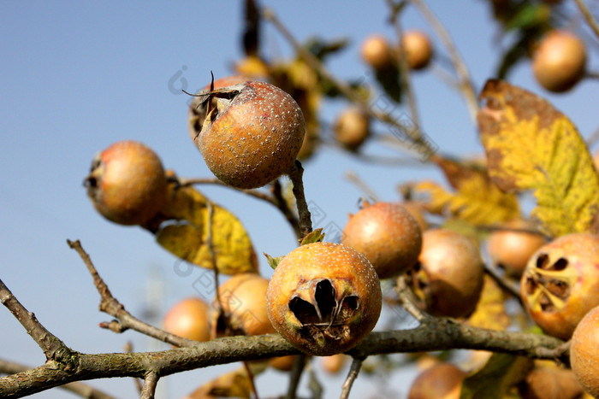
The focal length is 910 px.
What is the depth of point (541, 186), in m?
0.356
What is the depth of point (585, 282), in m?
0.287
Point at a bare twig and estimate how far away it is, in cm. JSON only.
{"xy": [120, 308], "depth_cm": 27.2}
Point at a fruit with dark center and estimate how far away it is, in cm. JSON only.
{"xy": [324, 298], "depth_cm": 23.1}
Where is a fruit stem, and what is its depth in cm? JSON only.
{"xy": [300, 198], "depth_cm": 25.1}
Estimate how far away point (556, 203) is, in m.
0.351
